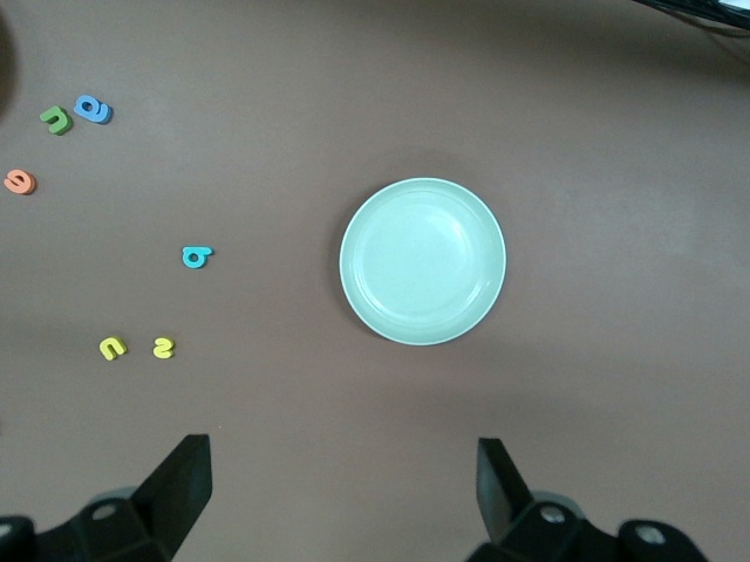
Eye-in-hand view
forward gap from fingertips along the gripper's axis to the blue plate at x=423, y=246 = 39.5 centimetres
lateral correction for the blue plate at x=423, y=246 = Right
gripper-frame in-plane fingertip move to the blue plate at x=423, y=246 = Right: 7.0 centimetres, up: 5.8 centimetres
